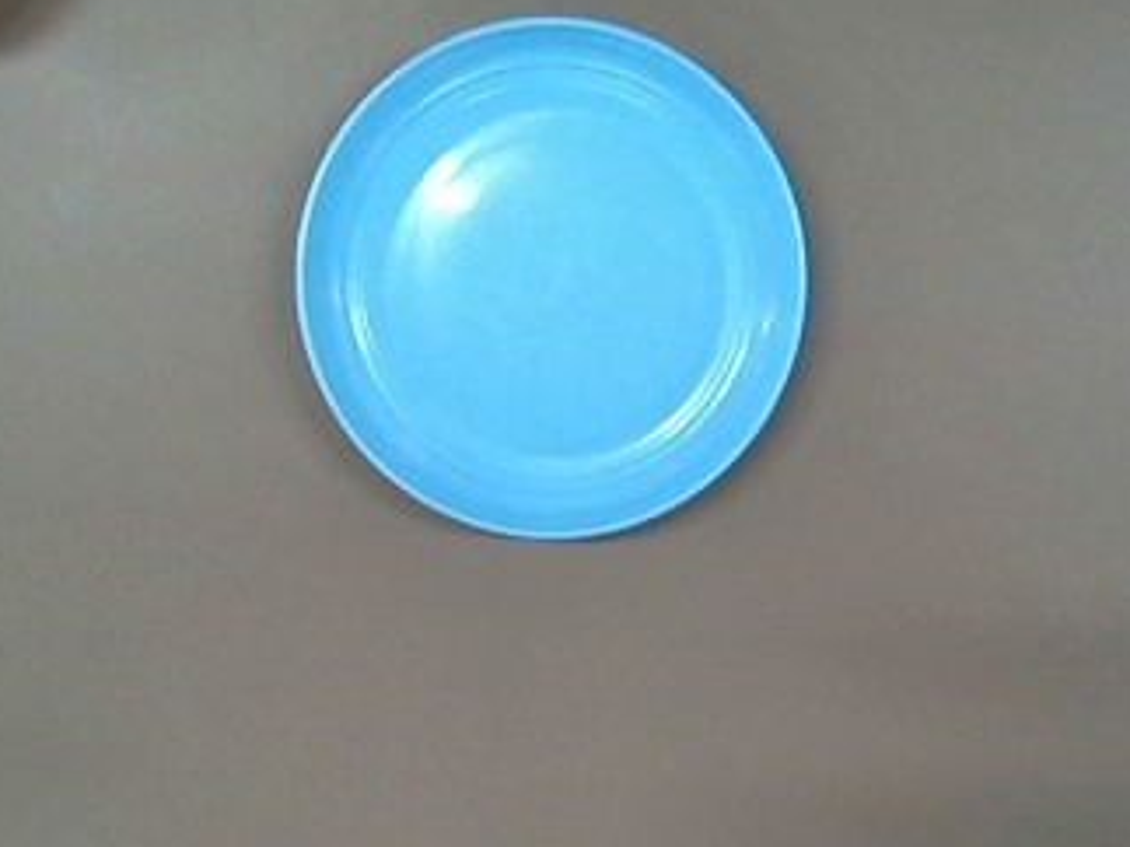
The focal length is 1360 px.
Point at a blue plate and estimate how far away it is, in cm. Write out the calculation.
Position in the image: (547, 257)
Opposite edges: (552, 19), (552, 537)
Size in pixels = 537 - 19 = 518 px
True size ≈ 20.0 cm
Distance = focal length × true size / size in pixels = 1360 × 20.0 / 518 = 52.5 cm
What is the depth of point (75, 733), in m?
0.59
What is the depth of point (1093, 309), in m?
0.55
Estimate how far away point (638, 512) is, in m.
0.55
